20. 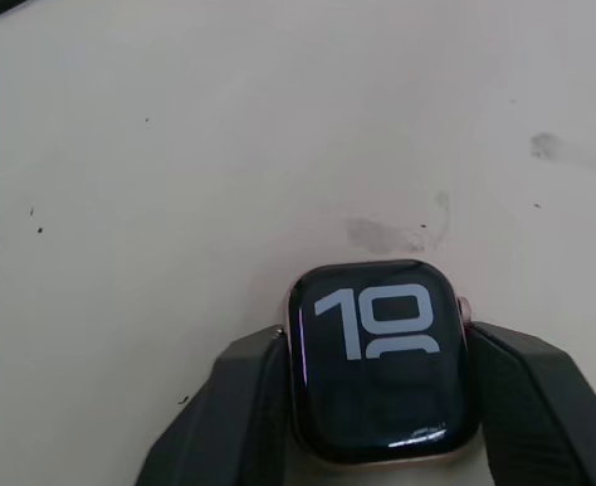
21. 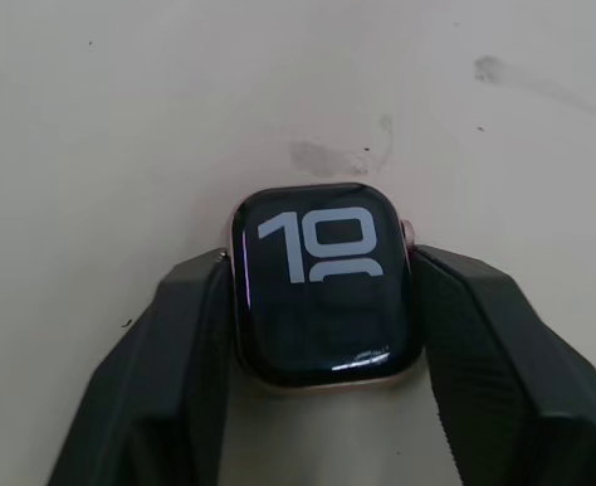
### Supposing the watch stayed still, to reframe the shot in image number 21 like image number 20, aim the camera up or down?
up

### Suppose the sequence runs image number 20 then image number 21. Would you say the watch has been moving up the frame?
yes

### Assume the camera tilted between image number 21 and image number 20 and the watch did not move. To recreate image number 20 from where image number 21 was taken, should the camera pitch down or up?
up

